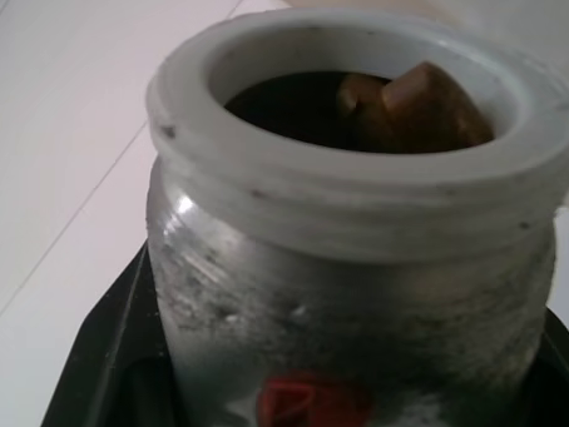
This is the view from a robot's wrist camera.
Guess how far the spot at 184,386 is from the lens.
about 6.2 centimeters
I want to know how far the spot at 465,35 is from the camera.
about 6.4 centimeters
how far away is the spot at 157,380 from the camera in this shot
about 6.1 centimeters
